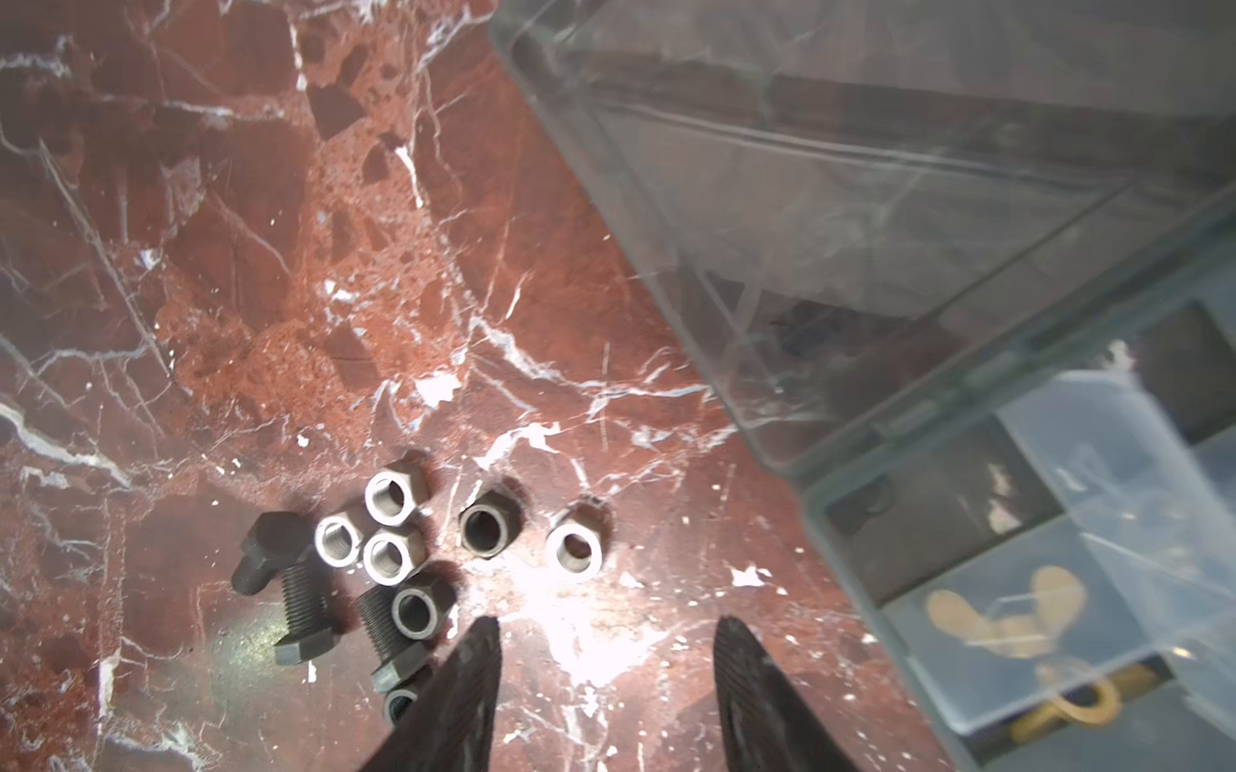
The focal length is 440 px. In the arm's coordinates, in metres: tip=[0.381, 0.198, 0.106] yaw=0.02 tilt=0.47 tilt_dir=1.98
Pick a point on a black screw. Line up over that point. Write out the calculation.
Black screw: at (277, 542)
Spot straight below the gripper: (641, 504)
Error right in the picture: about -0.168 m
Error up in the picture: about -0.020 m
Picture right, in the arm's axes = (cos(yaw), sin(yaw)) = (cos(0.02), sin(0.02)) = (1.000, 0.020)
Picture up, in the arm's axes = (-sin(yaw), cos(yaw)) = (-0.020, 1.000)
Move = error right * picture right + error up * picture up = -0.168 * (1.000, 0.020) + (-0.020) * (-0.020, 1.000) = (-0.168, -0.023) m
New position = tip + move = (0.381, 0.198) + (-0.168, -0.023) = (0.213, 0.175) m
Length of the move = sqrt((-0.168)^2 + (-0.023)^2) = 0.170 m
Lined up to begin with (within 0.02 m)? 0.170 >= 0.02, so no
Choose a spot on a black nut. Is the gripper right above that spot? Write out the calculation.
Black nut: at (491, 518)
Spot straight below the gripper: (641, 504)
Error right in the picture: about -0.067 m
Error up in the picture: about -0.009 m
Picture right, in the arm's axes = (cos(yaw), sin(yaw)) = (cos(0.02), sin(0.02)) = (1.000, 0.020)
Picture up, in the arm's axes = (-sin(yaw), cos(yaw)) = (-0.020, 1.000)
Move = error right * picture right + error up * picture up = -0.067 * (1.000, 0.020) + (-0.009) * (-0.020, 1.000) = (-0.067, -0.010) m
New position = tip + move = (0.381, 0.198) + (-0.067, -0.010) = (0.314, 0.188) m
Length of the move = sqrt((-0.067)^2 + (-0.010)^2) = 0.068 m
Lined up (within 0.02 m)? 0.068 >= 0.02, so no
